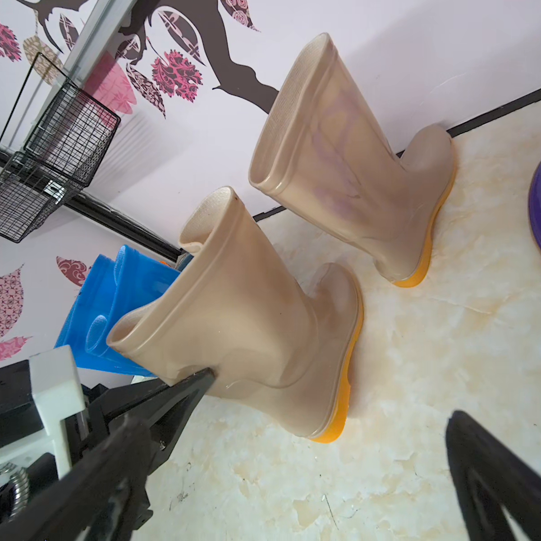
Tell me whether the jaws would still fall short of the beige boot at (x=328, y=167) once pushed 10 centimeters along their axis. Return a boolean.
true
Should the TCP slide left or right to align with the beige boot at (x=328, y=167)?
right
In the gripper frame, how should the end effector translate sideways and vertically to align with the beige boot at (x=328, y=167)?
right: 2.6 centimeters; up: 3.4 centimeters
